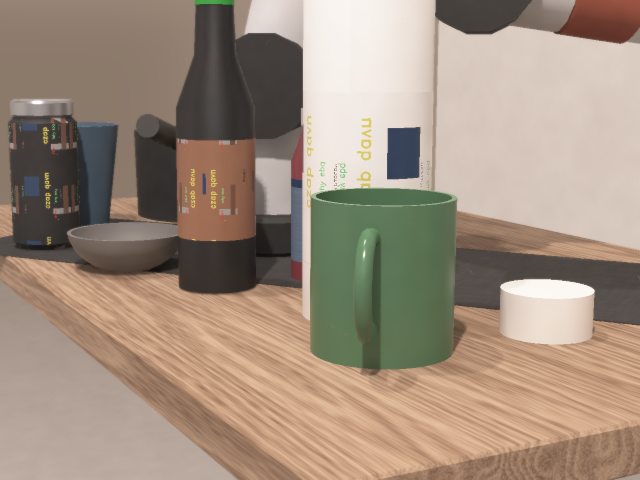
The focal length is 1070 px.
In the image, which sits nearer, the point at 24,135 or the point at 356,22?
the point at 356,22

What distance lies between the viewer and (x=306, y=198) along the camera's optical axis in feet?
2.373

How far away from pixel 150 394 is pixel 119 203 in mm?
707

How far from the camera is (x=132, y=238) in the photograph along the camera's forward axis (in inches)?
37.29

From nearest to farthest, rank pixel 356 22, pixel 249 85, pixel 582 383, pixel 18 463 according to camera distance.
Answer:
1. pixel 582 383
2. pixel 356 22
3. pixel 249 85
4. pixel 18 463

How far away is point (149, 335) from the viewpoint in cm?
69.1

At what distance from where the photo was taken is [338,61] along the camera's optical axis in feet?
2.248

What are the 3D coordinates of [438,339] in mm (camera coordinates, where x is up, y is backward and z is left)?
(-58, -629, -69)

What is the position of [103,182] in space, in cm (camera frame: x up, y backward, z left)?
(5.7, -106.0, 21.4)

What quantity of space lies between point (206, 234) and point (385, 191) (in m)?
0.174

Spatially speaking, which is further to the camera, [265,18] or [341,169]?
[265,18]

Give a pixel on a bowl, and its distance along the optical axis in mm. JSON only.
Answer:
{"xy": [125, 250], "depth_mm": 860}

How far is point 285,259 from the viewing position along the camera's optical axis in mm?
948

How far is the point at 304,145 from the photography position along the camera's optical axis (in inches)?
28.45

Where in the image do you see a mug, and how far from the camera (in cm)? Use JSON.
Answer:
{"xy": [398, 278], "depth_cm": 61.0}

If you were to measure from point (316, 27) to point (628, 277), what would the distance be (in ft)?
1.170

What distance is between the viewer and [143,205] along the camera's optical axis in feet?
3.908

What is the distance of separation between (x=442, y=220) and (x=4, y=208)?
781 millimetres

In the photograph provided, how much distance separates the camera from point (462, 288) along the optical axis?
0.833m
